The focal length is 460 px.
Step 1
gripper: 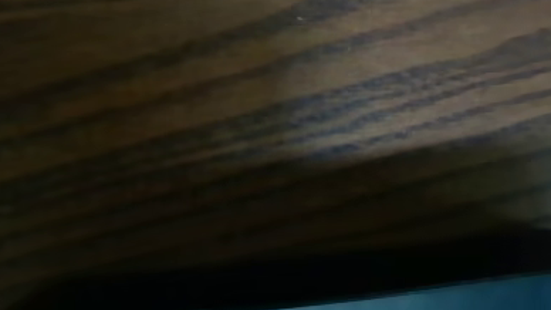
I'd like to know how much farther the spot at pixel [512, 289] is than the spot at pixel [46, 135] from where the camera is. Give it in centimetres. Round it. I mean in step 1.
Just about 4 cm.
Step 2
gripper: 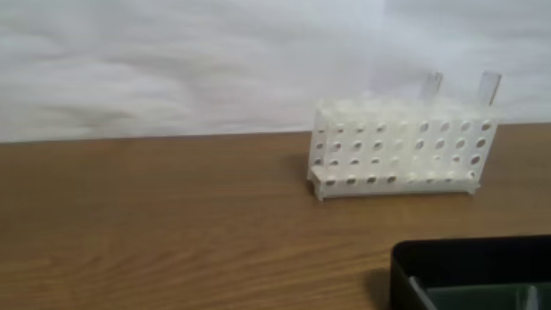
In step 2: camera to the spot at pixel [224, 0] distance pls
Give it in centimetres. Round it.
Roughly 57 cm.
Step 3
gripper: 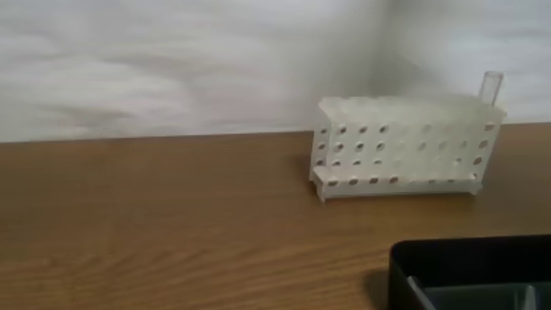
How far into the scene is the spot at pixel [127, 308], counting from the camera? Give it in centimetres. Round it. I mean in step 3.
Estimated at 33 cm.
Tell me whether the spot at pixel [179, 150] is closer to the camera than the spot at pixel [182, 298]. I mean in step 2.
nope
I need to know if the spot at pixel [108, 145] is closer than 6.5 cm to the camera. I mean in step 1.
nope
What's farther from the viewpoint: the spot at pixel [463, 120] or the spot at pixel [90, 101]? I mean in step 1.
It would be the spot at pixel [463, 120].
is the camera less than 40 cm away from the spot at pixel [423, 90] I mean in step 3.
nope
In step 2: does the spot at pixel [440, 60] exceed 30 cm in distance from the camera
yep
